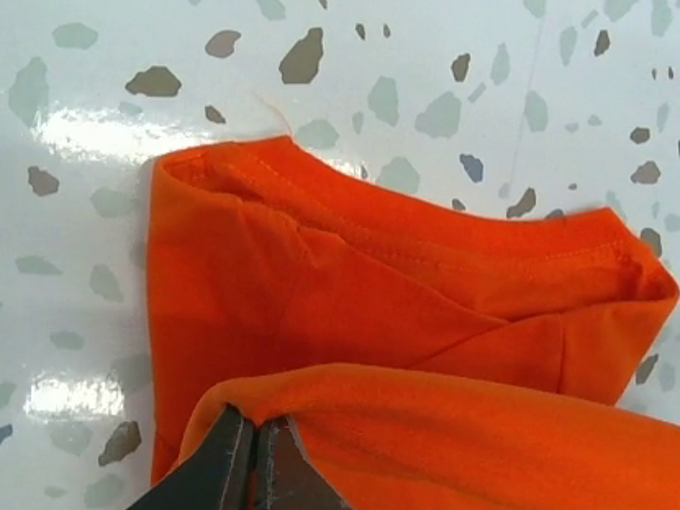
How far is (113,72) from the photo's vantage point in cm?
21.9

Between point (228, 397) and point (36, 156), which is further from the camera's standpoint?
point (36, 156)

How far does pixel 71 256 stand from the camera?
8.63 inches

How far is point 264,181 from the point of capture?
0.241 metres

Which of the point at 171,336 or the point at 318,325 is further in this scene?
the point at 318,325

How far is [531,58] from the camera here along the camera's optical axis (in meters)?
0.300

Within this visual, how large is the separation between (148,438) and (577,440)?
156 mm

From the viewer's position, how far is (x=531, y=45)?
29.9 centimetres

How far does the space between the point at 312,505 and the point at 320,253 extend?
16.4 cm

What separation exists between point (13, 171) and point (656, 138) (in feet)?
0.997

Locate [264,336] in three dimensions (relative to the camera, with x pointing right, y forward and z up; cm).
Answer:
(-2.9, 24.3, -3.2)

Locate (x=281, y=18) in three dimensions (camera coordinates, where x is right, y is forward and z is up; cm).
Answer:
(-2.2, 24.5, 8.8)

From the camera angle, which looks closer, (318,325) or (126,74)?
(126,74)

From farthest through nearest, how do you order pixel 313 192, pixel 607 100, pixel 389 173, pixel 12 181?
pixel 607 100
pixel 389 173
pixel 313 192
pixel 12 181

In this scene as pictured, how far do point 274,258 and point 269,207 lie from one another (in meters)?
0.021

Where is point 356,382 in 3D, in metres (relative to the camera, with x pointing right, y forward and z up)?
(0.004, 0.155, -0.031)

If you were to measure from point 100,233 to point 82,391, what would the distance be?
5.8 cm

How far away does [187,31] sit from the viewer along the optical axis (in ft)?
0.752

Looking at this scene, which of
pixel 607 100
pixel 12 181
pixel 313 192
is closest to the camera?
pixel 12 181

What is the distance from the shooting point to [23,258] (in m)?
0.212

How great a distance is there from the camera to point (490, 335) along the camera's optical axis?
293 millimetres

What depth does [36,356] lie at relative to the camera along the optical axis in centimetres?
21.7
